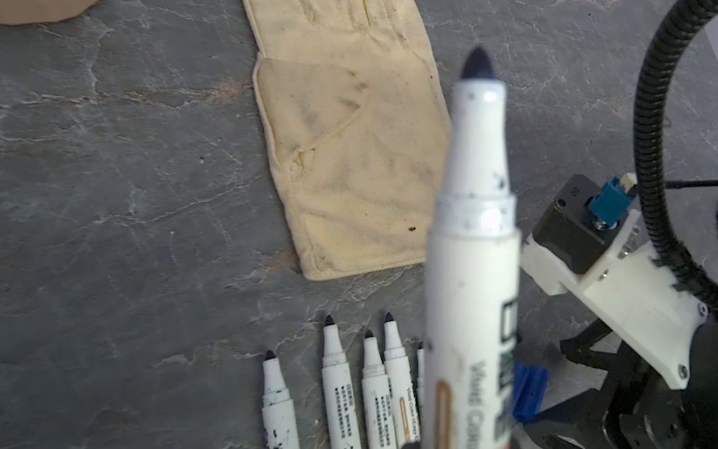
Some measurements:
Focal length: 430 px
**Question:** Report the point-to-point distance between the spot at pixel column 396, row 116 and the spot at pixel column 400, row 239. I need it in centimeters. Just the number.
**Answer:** 8.6

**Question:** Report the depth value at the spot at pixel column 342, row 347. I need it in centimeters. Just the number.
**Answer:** 22.9

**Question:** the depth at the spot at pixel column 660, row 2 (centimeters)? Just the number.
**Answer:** 54.8

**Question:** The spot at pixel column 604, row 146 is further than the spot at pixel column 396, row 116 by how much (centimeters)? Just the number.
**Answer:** 8.2

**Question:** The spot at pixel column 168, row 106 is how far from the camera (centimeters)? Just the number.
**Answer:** 25.5

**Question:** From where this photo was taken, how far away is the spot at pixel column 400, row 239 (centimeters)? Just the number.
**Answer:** 26.2

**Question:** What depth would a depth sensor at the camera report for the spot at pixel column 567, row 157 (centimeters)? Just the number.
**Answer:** 35.6

